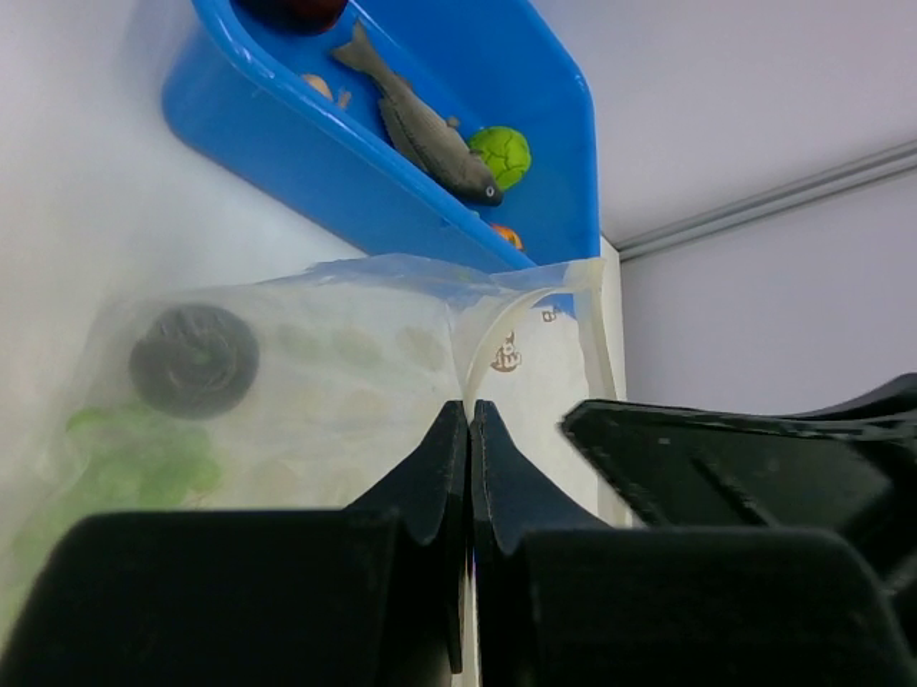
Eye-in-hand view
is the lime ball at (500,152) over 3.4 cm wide yes
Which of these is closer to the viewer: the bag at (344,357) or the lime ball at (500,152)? bag
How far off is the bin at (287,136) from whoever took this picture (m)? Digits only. 0.331
